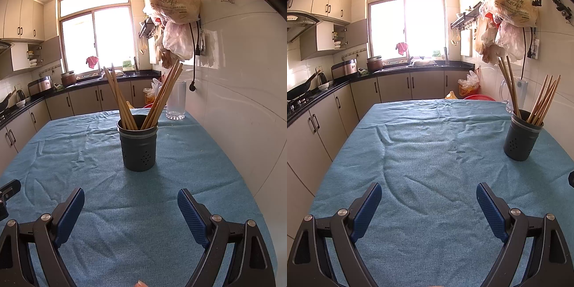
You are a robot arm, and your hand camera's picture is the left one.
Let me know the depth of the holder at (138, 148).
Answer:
25.5 centimetres
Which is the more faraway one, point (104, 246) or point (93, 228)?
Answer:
point (93, 228)
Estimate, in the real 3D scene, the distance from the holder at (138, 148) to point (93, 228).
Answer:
16.3 centimetres
